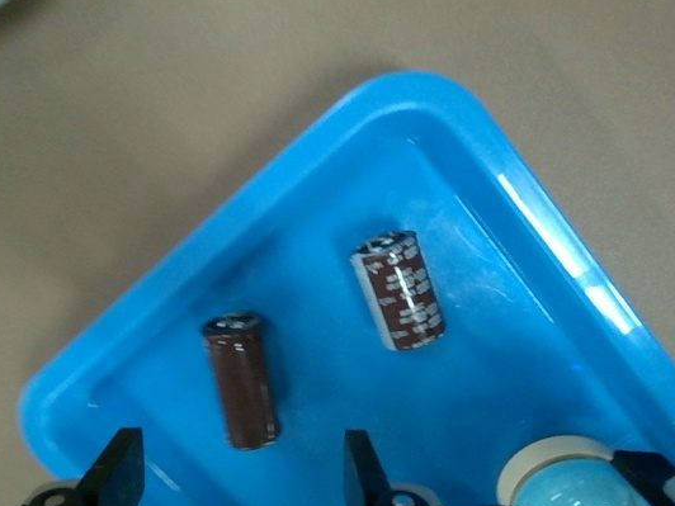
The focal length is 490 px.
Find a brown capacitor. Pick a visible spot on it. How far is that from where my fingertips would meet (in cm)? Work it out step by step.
Where the fingertips would meet: pixel (242, 467), depth ≈ 16.4 cm
Brown capacitor: pixel (242, 379), depth ≈ 22.5 cm
Forward = object depth − fingertip depth = 22.5 − 16.4 = 6.1 cm
Right of the fingertips ≈ -0.3 cm
Down from the fingertips ≈ -1.7 cm
Total distance = √(forward² + right² + down²) = √(6.1² + (-0.3)² + (-1.7)²) = 6.3 cm
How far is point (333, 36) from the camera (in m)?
0.208
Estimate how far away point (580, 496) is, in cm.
22.7
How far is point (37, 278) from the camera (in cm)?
25.5
